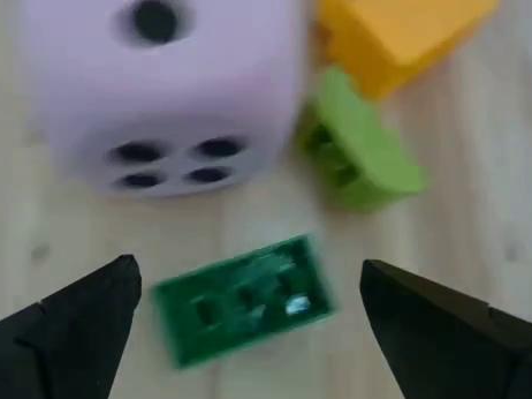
With a depth crop keeping only points farther than some threshold, which of the yellow block located at (390, 36) or the die located at (165, 78) could be kept while the other is removed?
the yellow block

From the camera's viewpoint, on which side of the green block located at (244, 299) is the yellow block located at (390, 36) not located: right or left?
left

In a left-right flipped copy of this picture, which side would the yellow block located at (390, 36) be on relative to the die located at (165, 78), left or right?
left

Which way, left or right, is the wrong direction to pan the camera to centre the die located at (165, 78)?
right

For which would a laser rangefinder at the camera measure a longer light flight time: the yellow block located at (390, 36) or the die located at (165, 78)?
the yellow block

